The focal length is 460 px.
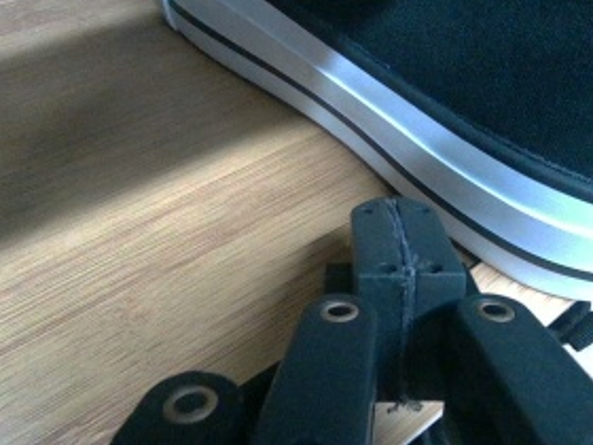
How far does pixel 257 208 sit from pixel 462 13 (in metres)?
0.068

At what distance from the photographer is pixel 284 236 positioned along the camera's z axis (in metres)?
0.119

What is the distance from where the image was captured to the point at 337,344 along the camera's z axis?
62 mm

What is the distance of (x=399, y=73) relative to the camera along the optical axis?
0.100 metres

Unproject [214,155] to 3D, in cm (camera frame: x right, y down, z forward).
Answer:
(-2.3, -1.9, 13.7)

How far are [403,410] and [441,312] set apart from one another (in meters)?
0.020

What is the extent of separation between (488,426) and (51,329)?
3.66 inches

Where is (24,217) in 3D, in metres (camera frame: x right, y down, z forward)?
(-0.070, -0.001, 0.126)

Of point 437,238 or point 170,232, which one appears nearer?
point 437,238

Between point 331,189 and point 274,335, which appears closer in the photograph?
point 274,335

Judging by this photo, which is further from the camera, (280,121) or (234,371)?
(280,121)

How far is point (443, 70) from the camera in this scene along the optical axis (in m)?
0.093

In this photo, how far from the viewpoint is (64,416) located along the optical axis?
0.316 ft

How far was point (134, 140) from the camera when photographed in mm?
141

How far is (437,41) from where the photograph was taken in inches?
3.68

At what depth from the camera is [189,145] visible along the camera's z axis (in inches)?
5.50

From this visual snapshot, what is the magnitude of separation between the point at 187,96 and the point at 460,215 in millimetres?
98

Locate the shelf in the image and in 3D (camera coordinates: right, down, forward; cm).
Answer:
(111, 215), at (-4.8, -0.2, 12.6)
